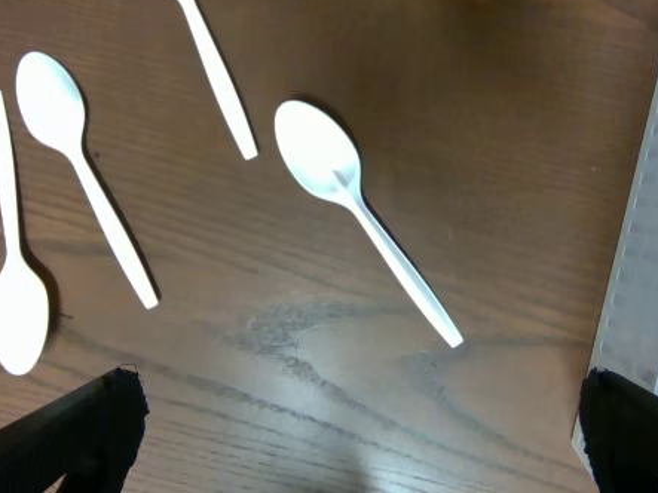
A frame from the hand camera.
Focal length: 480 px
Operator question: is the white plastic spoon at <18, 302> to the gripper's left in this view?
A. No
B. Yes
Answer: B. Yes
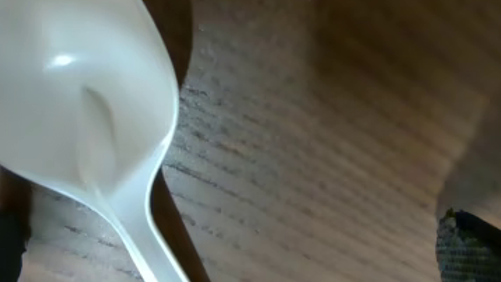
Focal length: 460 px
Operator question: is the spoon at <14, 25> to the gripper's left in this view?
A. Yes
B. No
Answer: A. Yes
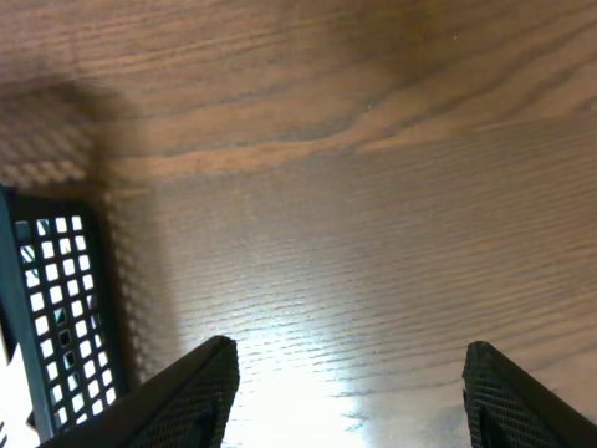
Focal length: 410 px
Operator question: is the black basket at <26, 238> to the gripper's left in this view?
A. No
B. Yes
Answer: B. Yes
